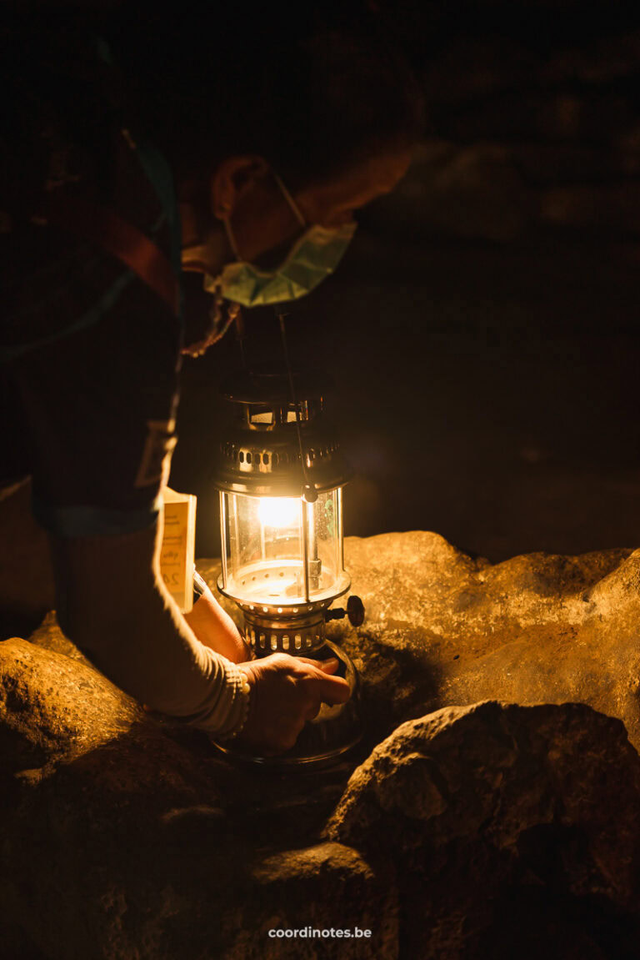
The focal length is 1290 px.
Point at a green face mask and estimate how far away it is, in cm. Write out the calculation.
Location: (292, 267)
Edge pixels: (208, 290), (354, 233)
Size in the image = sqrt((354 - 208)^2 + (290 - 233)^2) = 157 px
True size ≈ 12.9 cm
Distance = focal length * true size / size in the image = 1290 * 12.9 / 157 = 106.0 cm
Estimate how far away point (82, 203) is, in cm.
93.6
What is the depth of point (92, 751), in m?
1.214
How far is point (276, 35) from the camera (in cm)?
96.8
